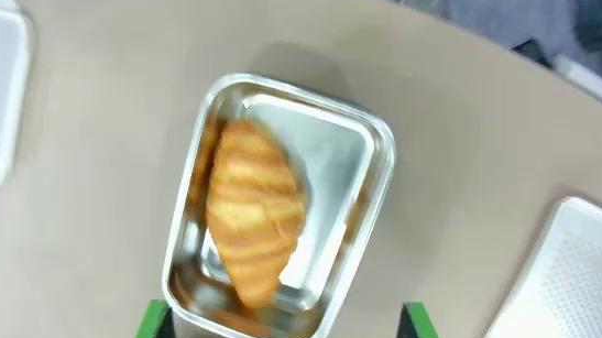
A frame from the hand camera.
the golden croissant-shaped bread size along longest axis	120 mm.
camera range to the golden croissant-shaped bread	266 mm.
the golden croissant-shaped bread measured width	70 mm.
